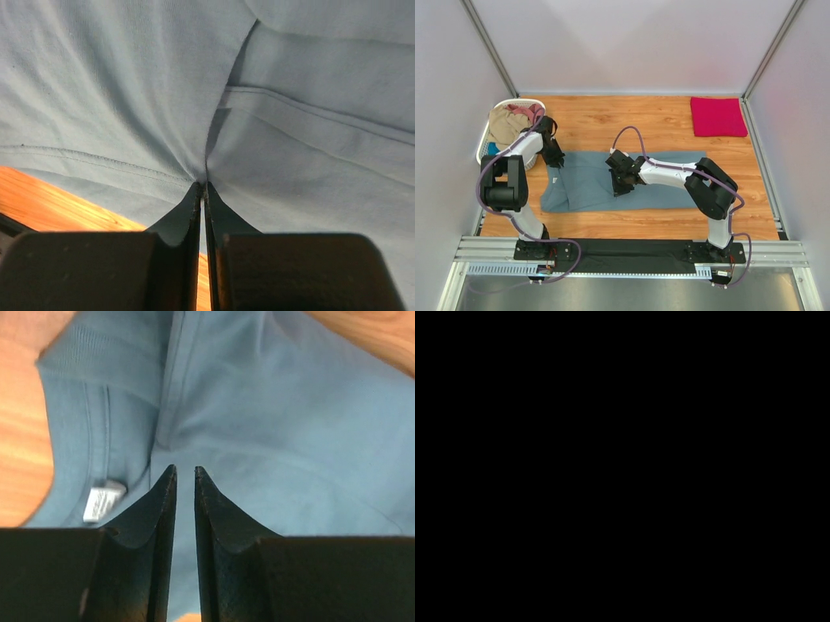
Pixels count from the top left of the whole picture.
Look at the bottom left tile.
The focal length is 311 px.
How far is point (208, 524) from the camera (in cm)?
8.3
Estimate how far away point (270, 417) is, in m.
0.17
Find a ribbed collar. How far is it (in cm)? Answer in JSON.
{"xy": [87, 352], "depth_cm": 13.1}
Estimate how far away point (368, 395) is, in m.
0.17
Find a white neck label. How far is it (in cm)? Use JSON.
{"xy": [102, 501], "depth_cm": 17.6}
